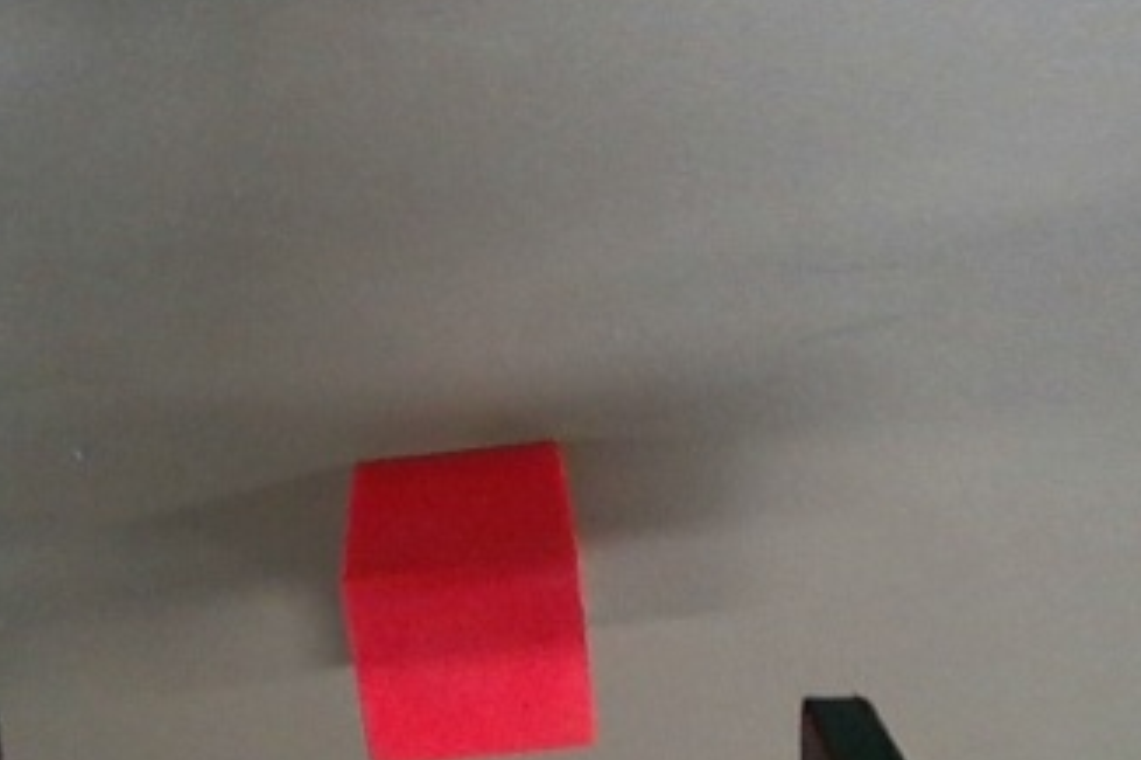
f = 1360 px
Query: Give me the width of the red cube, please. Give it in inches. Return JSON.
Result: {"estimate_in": 1.3}
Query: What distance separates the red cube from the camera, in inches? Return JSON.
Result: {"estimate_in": 7.8}
